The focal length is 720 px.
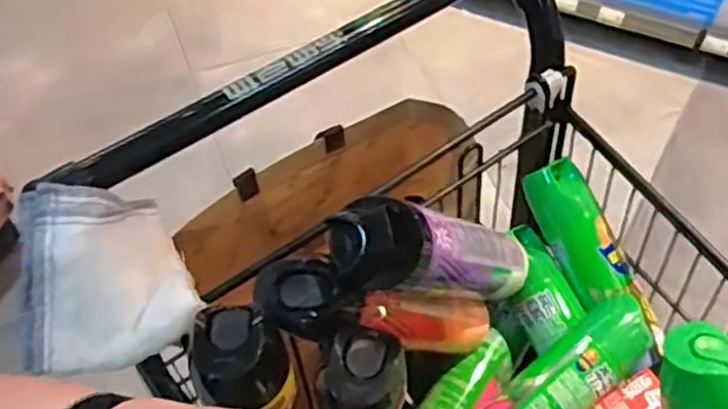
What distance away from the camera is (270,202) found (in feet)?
2.492

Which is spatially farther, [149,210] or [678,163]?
[678,163]

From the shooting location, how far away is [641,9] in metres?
2.144

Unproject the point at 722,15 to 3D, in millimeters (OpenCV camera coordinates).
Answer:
(1025, -540, 2054)

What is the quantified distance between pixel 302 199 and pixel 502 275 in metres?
0.248

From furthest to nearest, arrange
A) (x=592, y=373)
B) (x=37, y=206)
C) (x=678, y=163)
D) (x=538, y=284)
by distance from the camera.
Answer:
(x=678, y=163) > (x=538, y=284) > (x=592, y=373) > (x=37, y=206)

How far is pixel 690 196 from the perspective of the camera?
210.1 centimetres

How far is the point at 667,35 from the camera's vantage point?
2144 millimetres

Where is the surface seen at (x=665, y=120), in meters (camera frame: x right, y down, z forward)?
(0.853, -0.237, 2.028)

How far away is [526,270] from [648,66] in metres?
1.704

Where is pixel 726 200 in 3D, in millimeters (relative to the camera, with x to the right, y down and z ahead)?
(1037, -10, 2054)

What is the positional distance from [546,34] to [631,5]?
166.3 cm

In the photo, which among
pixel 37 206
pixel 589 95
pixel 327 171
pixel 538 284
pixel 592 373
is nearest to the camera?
pixel 37 206

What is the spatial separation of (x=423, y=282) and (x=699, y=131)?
6.202 ft

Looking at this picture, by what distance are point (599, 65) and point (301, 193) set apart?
1425 millimetres

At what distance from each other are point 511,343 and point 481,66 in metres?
1.327

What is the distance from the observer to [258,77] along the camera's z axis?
0.558 meters

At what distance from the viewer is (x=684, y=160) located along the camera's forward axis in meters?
2.124

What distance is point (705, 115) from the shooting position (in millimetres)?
2126

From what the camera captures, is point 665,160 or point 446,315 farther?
point 665,160

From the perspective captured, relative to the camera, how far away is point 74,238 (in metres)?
0.466

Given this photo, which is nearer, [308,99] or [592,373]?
[592,373]

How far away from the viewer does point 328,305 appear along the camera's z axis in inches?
19.11
